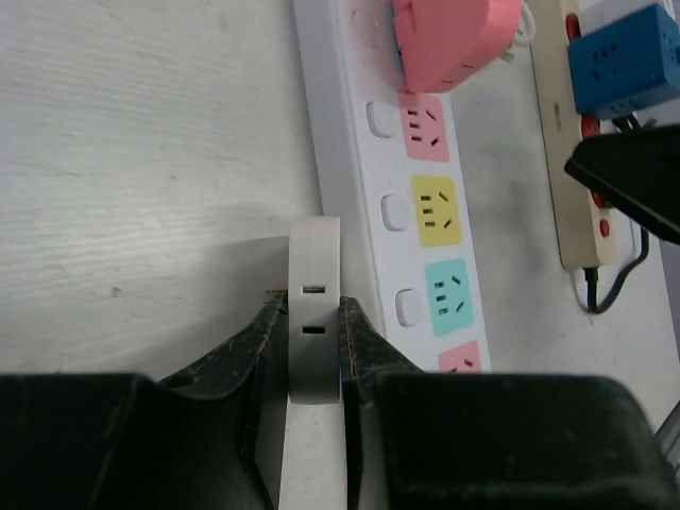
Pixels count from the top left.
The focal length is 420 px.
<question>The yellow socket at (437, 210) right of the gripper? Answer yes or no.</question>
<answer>Yes</answer>
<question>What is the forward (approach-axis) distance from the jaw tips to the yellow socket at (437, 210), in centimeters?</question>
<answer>Around 6.5 centimeters</answer>
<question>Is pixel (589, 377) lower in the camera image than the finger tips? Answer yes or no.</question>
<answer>Yes</answer>
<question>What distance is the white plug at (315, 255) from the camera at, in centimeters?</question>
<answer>Around 13.5 centimeters</answer>
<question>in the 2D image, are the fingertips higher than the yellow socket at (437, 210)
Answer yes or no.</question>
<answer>No</answer>
